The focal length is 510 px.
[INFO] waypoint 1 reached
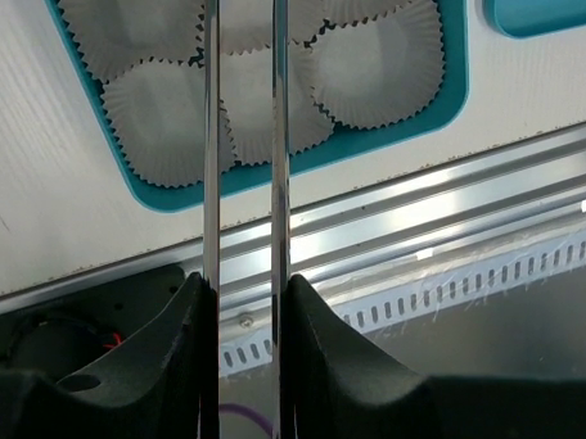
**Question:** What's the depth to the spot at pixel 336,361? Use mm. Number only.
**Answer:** 86

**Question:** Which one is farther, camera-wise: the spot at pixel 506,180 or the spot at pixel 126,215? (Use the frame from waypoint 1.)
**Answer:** spot at pixel 506,180

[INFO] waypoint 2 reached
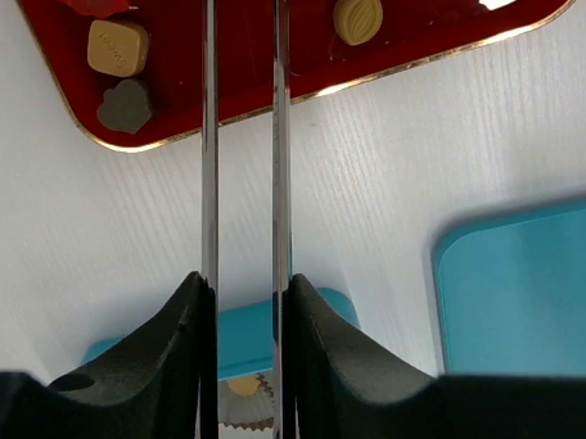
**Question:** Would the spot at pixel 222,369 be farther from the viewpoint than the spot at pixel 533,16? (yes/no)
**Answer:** yes

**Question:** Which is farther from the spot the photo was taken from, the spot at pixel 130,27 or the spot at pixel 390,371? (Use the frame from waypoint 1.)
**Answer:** spot at pixel 130,27

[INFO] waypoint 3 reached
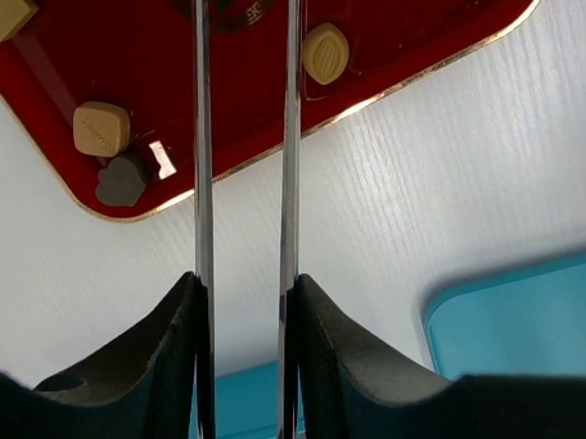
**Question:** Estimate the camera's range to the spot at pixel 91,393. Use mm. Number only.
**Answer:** 64

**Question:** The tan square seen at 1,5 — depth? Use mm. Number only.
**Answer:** 216

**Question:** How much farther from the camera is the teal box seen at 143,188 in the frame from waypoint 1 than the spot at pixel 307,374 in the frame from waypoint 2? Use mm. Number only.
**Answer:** 188

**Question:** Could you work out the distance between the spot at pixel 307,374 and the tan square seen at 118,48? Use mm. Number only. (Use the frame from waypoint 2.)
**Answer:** 202

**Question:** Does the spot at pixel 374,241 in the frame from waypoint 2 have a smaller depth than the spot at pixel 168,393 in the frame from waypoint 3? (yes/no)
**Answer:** no

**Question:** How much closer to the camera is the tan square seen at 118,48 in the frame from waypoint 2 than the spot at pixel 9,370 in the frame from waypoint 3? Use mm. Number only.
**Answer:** 93

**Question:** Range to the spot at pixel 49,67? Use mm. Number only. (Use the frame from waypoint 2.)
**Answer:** 230

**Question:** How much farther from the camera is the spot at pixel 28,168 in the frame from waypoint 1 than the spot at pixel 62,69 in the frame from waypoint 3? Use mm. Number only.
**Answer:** 49

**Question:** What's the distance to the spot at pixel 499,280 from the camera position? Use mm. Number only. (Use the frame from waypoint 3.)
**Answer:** 277

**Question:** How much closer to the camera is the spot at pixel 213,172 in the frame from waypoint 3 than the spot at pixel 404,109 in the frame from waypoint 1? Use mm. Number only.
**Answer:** 45

